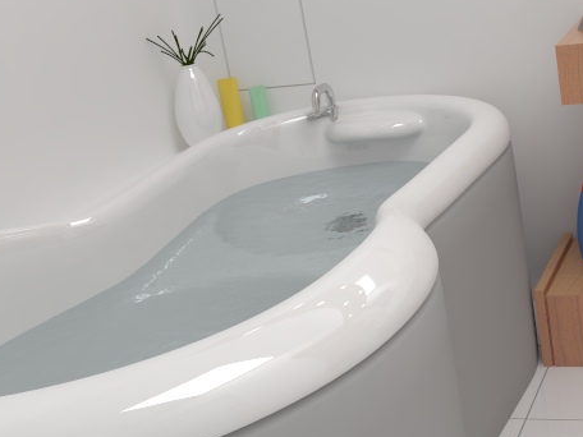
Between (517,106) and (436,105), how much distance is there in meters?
0.22

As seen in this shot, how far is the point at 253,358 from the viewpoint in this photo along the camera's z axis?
47.8 inches

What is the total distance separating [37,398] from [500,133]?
1.34m

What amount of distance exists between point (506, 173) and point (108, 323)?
86cm

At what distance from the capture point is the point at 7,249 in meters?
2.01

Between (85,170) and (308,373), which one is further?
(85,170)

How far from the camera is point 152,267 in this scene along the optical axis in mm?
2230

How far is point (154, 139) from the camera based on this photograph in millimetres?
2806

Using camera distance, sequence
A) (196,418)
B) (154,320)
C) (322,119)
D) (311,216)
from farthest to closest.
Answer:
(322,119) > (311,216) > (154,320) > (196,418)

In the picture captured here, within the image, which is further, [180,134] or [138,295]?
[180,134]

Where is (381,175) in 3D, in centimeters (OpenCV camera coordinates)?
(21, -10, 257)

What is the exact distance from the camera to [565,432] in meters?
2.18

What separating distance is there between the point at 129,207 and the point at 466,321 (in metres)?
0.69

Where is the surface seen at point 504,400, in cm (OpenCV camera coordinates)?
(43, 36, 225)

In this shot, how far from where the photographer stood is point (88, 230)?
2.13 metres

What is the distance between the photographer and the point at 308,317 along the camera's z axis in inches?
50.1

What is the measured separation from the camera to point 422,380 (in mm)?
1404

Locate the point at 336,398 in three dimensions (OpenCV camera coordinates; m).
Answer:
(0.05, 0.20, 1.26)

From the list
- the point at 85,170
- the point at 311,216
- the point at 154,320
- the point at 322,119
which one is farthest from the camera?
the point at 322,119

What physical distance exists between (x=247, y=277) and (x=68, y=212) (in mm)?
583

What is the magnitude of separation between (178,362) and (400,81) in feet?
5.47

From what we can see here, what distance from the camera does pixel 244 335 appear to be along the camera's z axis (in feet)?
4.08

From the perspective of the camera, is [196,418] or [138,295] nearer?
[196,418]
